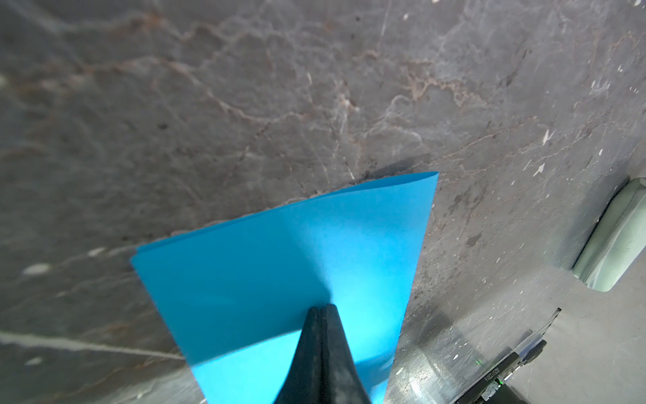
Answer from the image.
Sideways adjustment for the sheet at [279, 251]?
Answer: left by 1.3 cm
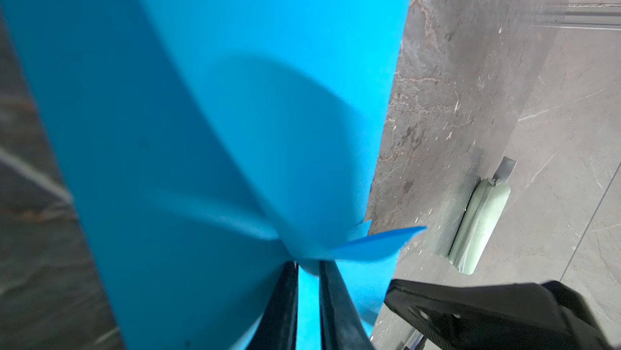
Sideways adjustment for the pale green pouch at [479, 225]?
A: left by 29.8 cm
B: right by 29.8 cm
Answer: B: right by 29.8 cm
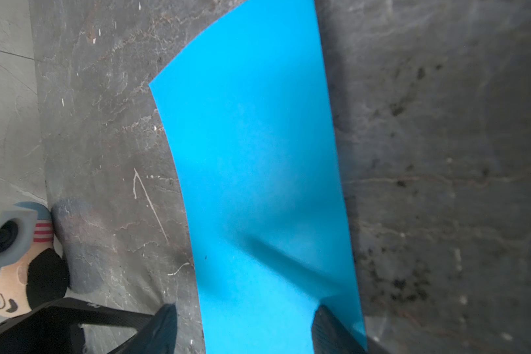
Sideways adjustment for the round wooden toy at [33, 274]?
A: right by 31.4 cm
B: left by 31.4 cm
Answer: B: left by 31.4 cm
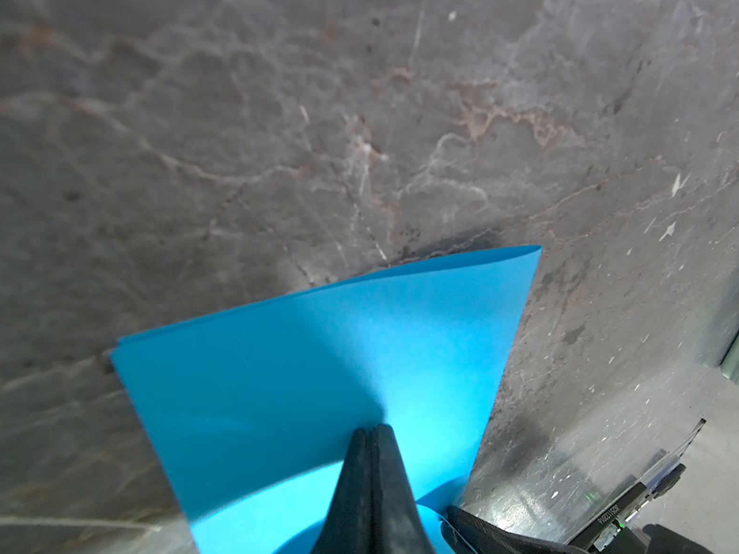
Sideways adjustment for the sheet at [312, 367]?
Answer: left by 1.3 cm
